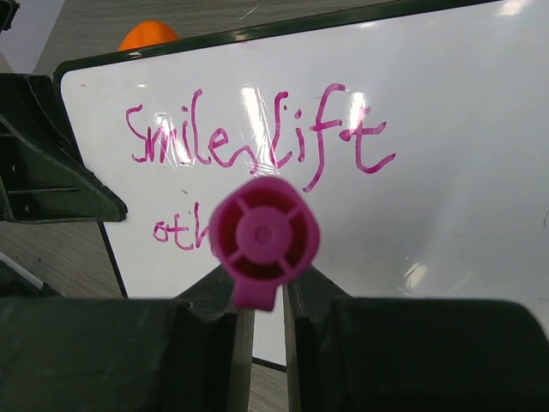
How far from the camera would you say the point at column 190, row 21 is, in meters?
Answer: Around 0.413 meters.
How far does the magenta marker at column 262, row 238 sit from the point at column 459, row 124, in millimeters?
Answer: Around 104 millimeters, point to point.
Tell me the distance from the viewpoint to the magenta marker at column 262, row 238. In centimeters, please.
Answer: Somewhere near 6.8 centimeters.
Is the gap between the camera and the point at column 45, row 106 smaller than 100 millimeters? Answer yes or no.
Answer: no
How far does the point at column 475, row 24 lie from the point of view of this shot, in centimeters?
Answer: Roughly 11.6 centimeters from the viewpoint.
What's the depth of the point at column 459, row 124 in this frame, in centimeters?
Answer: It's roughly 13.0 centimeters from the lens.
